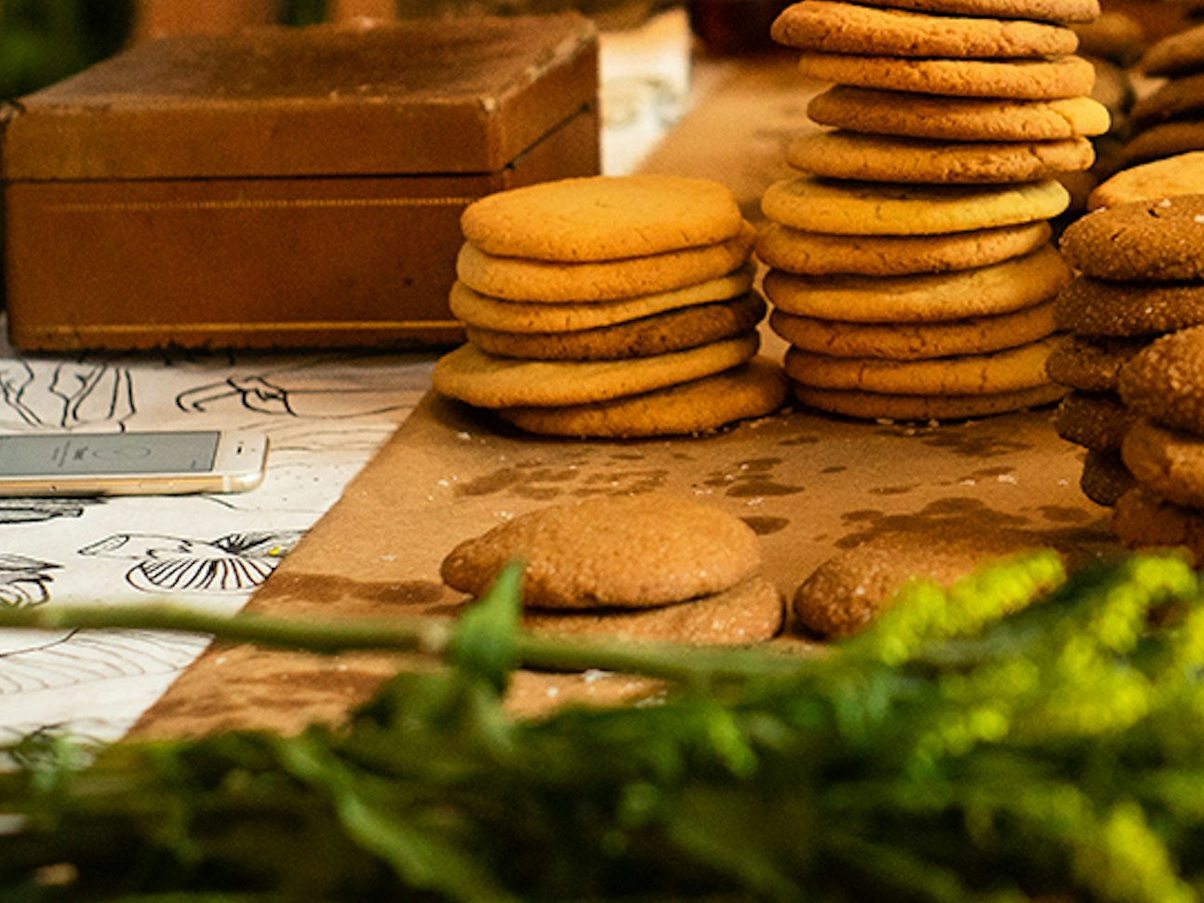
What is the true length of the golden sugar cookie near (933,157), not its size in pixels? (Unit: cm) 9.1
Quick check: how far is the white smartphone near (47,465) from the brown leather-topped box near (283,182)? (Unit: cm) 15.3
